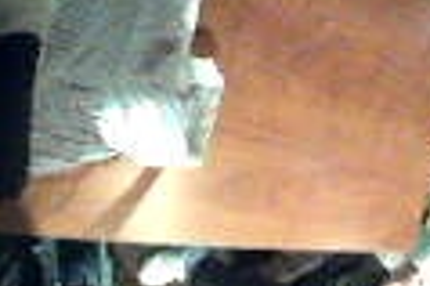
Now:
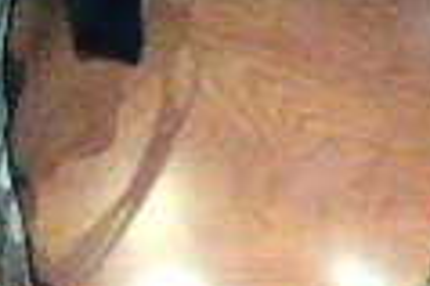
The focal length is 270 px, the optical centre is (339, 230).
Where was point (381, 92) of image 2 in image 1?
[382, 16]
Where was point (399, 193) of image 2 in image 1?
[398, 105]
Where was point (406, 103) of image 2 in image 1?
[403, 30]
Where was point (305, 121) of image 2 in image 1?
[321, 20]
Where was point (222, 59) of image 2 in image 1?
out of view
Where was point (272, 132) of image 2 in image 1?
[296, 21]
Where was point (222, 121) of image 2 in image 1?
[259, 4]
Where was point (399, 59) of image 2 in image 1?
out of view
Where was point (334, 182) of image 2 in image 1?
[342, 75]
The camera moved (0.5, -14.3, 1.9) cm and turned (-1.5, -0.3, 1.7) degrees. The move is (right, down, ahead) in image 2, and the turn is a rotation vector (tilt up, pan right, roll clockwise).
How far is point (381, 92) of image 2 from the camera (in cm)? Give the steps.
In image 1: (382, 16)
Lens distortion: too large to triangulate
Depth by eye ≈ 27.0 cm
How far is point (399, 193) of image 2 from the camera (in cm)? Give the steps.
In image 1: (398, 105)
Lens distortion: too large to triangulate
Depth by eye ≈ 33.4 cm
